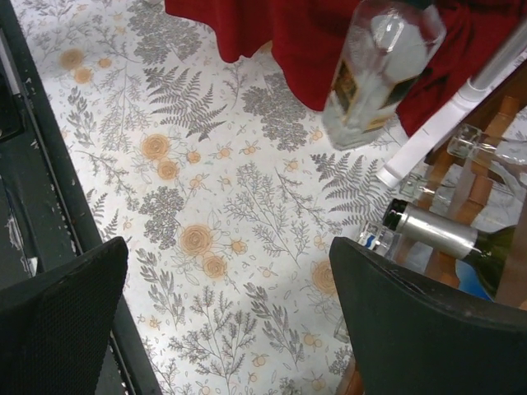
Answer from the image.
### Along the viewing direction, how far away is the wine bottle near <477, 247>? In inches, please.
11.1 inches

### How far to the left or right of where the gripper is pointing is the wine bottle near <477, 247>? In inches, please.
right: 7.8 inches

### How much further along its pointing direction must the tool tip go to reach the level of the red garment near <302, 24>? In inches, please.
13.0 inches

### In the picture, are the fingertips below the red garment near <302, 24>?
yes

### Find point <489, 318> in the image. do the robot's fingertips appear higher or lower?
higher

